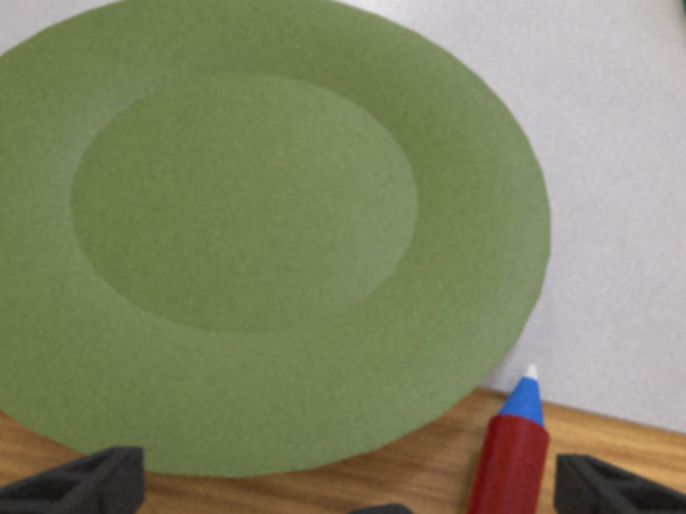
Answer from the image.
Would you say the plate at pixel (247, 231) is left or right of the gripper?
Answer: Left
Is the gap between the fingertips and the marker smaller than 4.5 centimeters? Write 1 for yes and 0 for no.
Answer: 0
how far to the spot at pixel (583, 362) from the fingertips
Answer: 11.1 centimeters
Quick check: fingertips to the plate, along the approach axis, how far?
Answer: 9.8 centimeters
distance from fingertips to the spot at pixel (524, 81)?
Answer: 21.7 centimeters
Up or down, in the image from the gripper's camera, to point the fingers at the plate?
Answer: Up
